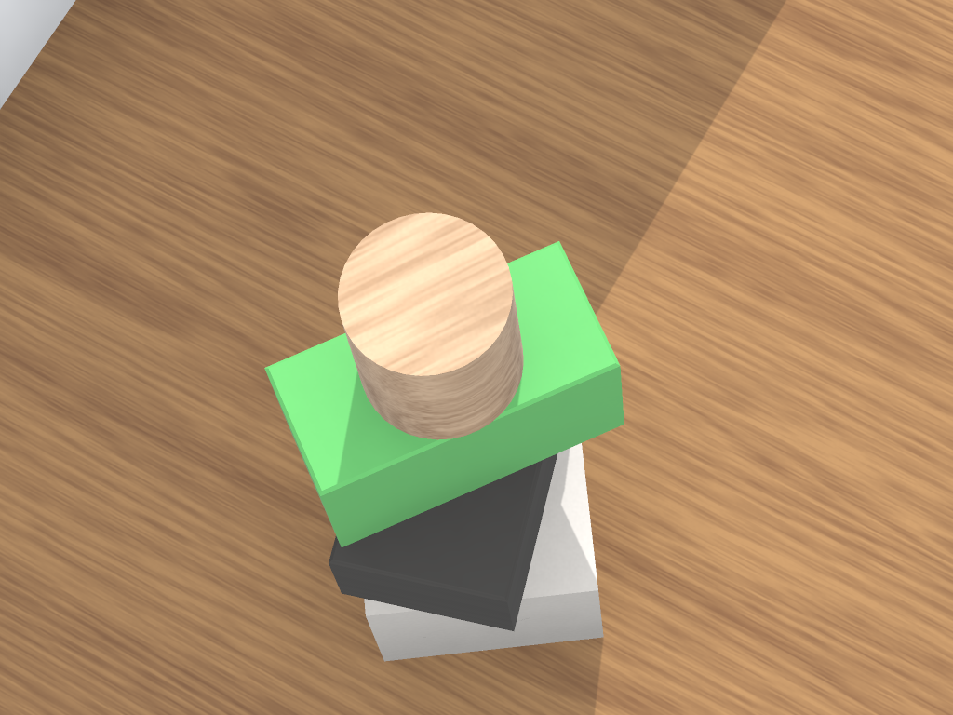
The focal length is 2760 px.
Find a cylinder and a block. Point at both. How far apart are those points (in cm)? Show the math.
Cylinder: pixel (432, 325), depth ≈ 48.9 cm
Block: pixel (427, 473), depth ≈ 53.0 cm
Difference in the image plane ≈ 2.8 cm
Depth difference = 53.0 - 48.9 = 4.1 cm
Straight-line distance = √(difference in the image plane² + depth difference²) = √(2.8² + 4.1²) = 5.0 cm
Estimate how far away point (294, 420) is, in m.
0.52
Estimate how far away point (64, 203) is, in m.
0.65
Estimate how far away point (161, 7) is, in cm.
66.4
